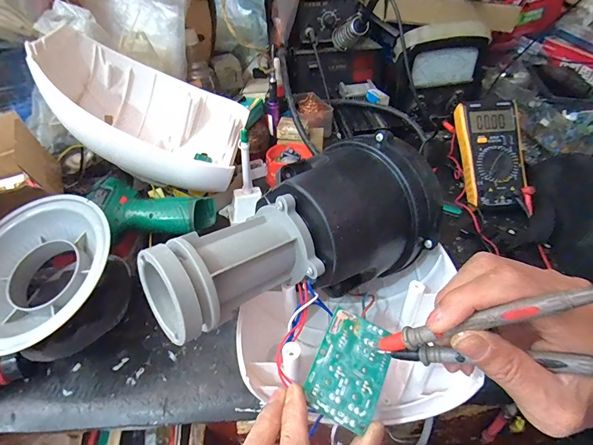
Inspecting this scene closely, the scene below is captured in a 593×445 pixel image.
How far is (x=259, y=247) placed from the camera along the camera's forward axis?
0.259m

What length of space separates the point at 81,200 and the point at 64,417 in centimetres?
20.4

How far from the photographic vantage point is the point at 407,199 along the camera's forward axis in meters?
0.295

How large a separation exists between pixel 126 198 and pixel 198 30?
1.368 feet

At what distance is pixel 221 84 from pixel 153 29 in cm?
14.3

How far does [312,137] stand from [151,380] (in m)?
0.473

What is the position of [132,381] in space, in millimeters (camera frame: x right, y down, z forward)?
(-159, 155, 336)

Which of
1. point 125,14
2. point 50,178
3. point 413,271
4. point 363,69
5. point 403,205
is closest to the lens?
point 403,205

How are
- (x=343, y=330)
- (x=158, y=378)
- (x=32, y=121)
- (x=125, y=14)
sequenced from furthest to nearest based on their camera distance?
(x=125, y=14)
(x=32, y=121)
(x=158, y=378)
(x=343, y=330)

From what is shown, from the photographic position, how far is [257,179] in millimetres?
598

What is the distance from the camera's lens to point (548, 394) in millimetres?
182

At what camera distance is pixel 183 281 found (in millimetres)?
209

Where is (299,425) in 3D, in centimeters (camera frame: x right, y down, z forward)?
(0.2, 11.9, 20.2)

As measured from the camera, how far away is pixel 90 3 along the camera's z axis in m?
0.568

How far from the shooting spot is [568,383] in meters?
0.186

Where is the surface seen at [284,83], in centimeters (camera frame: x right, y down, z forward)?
(-2.2, -24.6, 60.9)

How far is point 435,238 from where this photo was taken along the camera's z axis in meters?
0.310

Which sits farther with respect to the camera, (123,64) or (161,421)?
(123,64)

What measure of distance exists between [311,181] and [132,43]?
436mm

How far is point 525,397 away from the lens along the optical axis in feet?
0.607

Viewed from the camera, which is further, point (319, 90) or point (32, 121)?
point (319, 90)

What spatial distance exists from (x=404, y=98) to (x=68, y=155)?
1.918 ft
